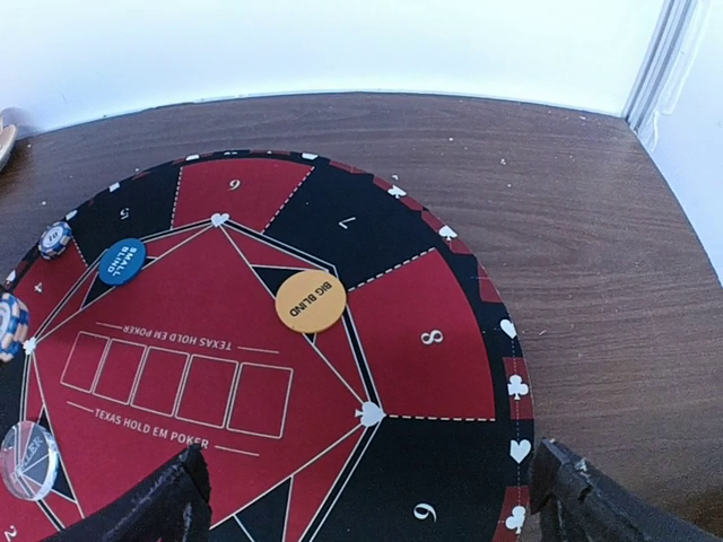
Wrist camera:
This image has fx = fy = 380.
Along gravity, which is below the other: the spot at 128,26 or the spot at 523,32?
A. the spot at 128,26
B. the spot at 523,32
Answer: B.
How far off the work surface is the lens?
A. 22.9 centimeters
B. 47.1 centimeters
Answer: A.
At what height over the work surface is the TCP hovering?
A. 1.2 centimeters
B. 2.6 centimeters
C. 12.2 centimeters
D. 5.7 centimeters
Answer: C.
